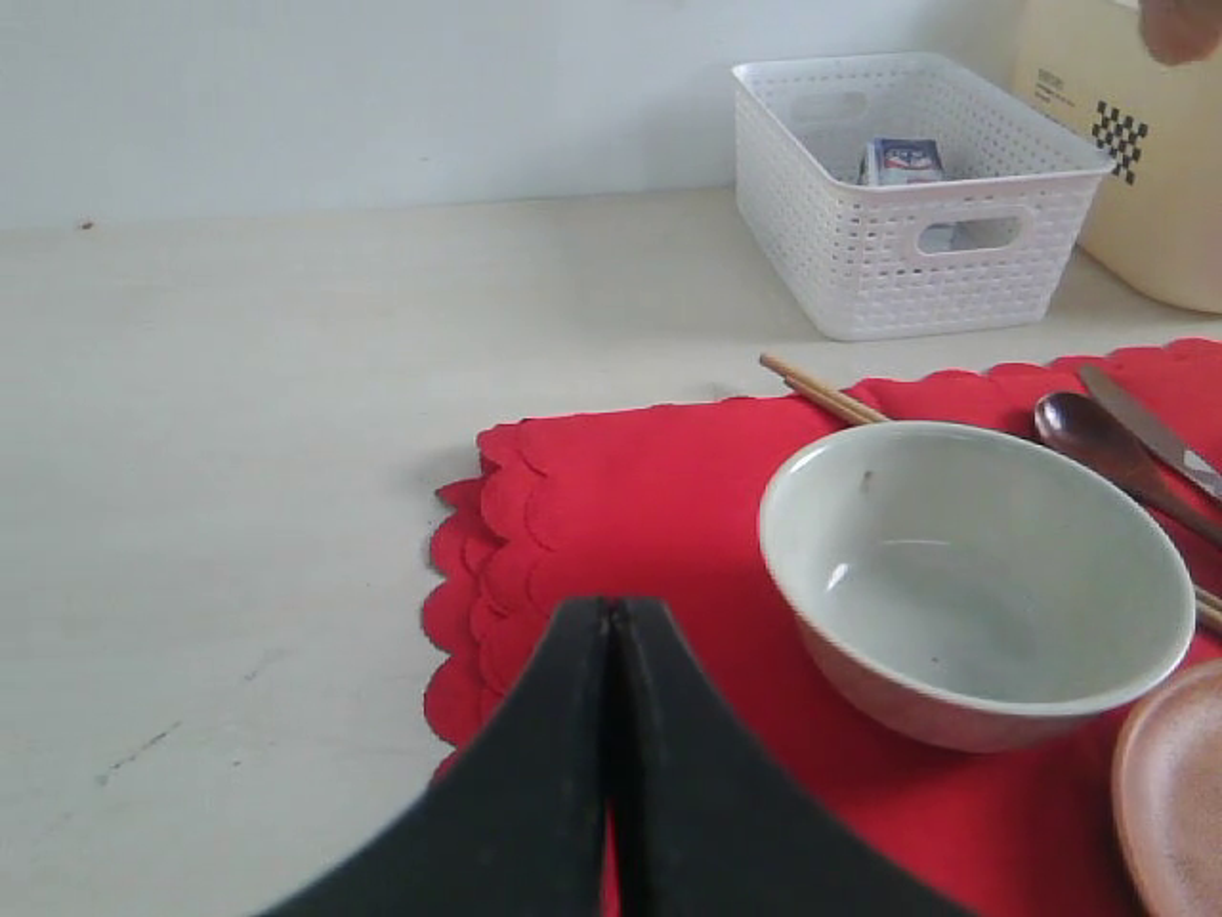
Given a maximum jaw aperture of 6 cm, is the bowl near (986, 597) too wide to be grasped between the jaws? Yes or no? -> Yes.
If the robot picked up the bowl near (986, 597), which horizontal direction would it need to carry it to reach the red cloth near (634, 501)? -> Left.
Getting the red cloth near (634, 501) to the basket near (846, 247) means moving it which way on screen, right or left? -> Right.
